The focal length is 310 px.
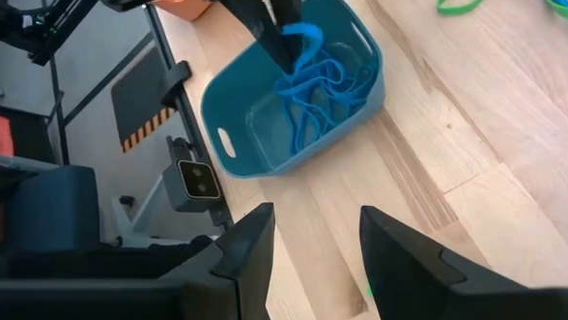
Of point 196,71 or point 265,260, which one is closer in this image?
point 265,260

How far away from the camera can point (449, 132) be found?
0.239m

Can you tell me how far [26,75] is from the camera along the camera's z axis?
264.8 centimetres

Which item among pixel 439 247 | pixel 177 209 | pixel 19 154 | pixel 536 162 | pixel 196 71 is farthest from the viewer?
pixel 19 154

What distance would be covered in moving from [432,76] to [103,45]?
7.937 ft

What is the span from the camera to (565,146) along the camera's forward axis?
0.666 ft

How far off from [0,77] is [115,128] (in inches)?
77.41

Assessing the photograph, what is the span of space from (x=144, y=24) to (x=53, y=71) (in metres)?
1.059

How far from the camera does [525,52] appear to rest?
223 mm

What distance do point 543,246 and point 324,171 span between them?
0.541 feet

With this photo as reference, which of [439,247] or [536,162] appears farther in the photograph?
[536,162]

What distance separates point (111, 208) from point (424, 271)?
181.5 cm

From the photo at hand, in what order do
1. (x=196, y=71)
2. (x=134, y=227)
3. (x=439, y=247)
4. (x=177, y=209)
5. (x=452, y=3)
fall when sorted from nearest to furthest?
(x=439, y=247) → (x=452, y=3) → (x=177, y=209) → (x=196, y=71) → (x=134, y=227)

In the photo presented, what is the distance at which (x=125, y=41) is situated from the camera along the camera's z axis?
6.604 feet

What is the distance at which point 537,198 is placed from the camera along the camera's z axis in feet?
0.674

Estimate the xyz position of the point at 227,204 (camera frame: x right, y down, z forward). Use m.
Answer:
(-0.060, 0.047, 0.333)

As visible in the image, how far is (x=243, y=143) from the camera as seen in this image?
1.019ft

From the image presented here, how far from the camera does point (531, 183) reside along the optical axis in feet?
0.683

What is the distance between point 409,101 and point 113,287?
0.263 m

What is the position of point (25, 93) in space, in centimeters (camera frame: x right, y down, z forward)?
(-213.3, -55.0, 259.7)

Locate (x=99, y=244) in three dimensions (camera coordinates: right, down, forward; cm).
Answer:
(-58.3, 26.5, 98.6)

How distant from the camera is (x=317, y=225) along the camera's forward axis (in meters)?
0.279

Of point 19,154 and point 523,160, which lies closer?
point 523,160
